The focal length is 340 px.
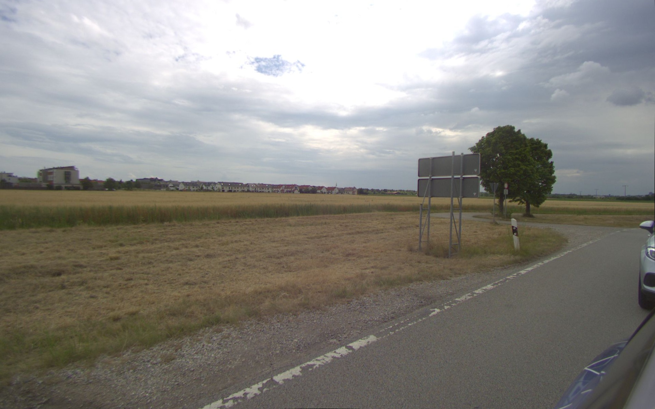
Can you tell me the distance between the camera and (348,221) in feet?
65.3

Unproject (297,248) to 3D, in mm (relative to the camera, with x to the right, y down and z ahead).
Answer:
(-800, 1429, 10531)

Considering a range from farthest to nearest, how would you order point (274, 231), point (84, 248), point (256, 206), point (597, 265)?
point (256, 206)
point (274, 231)
point (84, 248)
point (597, 265)

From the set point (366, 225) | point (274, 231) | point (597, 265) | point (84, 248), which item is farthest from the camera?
point (366, 225)

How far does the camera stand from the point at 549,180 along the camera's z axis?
34333 mm

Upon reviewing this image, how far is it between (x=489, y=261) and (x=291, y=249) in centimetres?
542

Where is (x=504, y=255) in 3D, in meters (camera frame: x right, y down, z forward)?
(4.80, 1.40, 8.95)

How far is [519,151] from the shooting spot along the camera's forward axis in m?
30.5

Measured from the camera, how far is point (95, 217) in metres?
15.9

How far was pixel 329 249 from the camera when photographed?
10650mm

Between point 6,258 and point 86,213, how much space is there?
883 cm

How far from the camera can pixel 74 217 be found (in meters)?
15.1

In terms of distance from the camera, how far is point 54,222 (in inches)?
566

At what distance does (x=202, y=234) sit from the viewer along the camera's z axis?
13.0 m

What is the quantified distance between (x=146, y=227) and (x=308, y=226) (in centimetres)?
715

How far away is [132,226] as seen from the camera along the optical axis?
48.9 ft

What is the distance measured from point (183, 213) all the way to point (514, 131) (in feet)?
95.7

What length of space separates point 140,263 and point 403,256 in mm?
6497

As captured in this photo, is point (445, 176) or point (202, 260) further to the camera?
point (445, 176)

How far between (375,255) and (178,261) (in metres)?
5.16

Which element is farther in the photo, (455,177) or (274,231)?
(274,231)

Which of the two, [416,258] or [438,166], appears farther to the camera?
[438,166]

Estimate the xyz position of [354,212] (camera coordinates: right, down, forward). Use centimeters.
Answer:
(272, 96, 2880)
